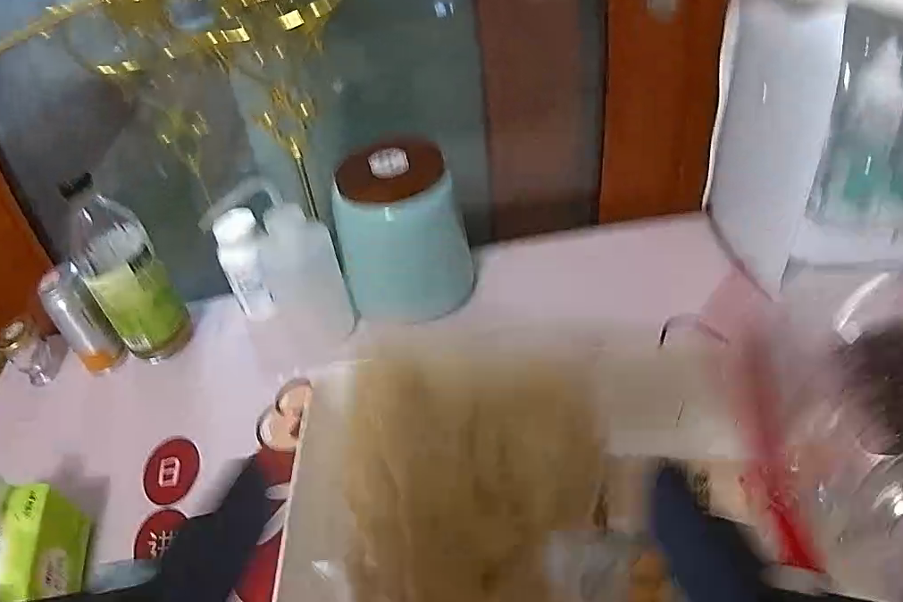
(1) Quick one: is the mint-green canister under 15 centimetres wide?
a. No
b. Yes
Solution: b
(2) how long is the mint-green canister
a. 31 centimetres
b. 8 centimetres
c. 15 centimetres
Solution: c
(3) The mint-green canister @ (409,266) and the white appliance @ (860,88): distance?
a. 10 centimetres
b. 81 centimetres
c. 40 centimetres
d. 20 centimetres
Solution: c
